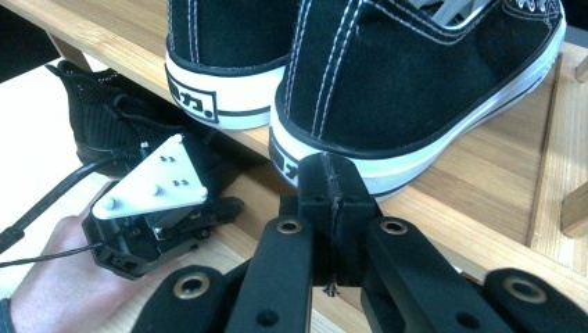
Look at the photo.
Any idea how far the spot at pixel (318, 225) is from the stiff-heeled canvas sneaker at (416, 83) in cm? Answer in a sentence.
It's about 6.4 cm.
Any idea how far the spot at pixel (174, 92) is from the spot at pixel (196, 201) in cm? Answer in a sentence.
It's about 8.3 cm.
Any idea how far the spot at pixel (40, 300) is from the spot at pixel (18, 317) in cm? Answer in a sentence.
It's about 1.4 cm.
Any idea how far the spot at pixel (365, 88) is from the spot at pixel (42, 174) in cm? Answer in a sentence.
It's about 40.8 cm.
